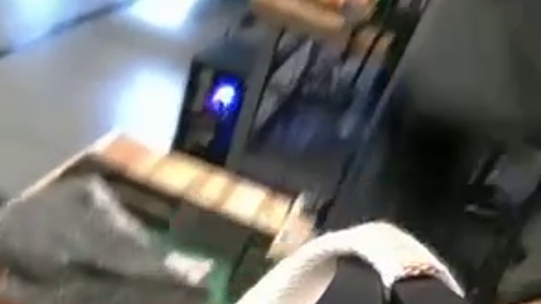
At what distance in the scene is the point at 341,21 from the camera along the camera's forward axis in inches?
84.74

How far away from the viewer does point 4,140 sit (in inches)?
100.03

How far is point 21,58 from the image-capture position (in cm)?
324.7

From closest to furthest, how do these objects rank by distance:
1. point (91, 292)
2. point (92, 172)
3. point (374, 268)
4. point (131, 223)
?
1. point (374, 268)
2. point (91, 292)
3. point (131, 223)
4. point (92, 172)

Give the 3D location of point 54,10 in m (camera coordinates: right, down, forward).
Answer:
(-1.363, -0.896, 3.963)

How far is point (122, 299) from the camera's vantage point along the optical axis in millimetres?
608

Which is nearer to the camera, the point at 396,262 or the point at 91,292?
the point at 396,262

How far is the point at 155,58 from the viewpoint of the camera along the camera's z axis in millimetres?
3760

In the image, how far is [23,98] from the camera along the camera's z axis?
289.2 cm

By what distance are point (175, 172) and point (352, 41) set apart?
4.429 ft

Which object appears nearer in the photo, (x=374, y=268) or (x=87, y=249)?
(x=374, y=268)

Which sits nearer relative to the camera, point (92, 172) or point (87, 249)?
point (87, 249)

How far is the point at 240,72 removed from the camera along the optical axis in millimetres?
2498

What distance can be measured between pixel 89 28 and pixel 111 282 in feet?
11.50

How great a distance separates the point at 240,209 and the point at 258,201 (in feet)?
0.13

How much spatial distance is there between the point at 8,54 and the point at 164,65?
0.87m

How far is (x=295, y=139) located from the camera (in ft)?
10.03

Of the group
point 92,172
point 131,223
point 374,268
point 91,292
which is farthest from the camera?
point 92,172

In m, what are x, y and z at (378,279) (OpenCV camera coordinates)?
(0.017, 0.020, 0.090)

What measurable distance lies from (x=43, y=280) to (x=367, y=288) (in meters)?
0.55

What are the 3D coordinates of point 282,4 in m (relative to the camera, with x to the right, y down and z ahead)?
(0.048, -0.526, 2.175)

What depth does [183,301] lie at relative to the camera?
644 millimetres

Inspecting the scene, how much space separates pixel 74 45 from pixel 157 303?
320.8 cm
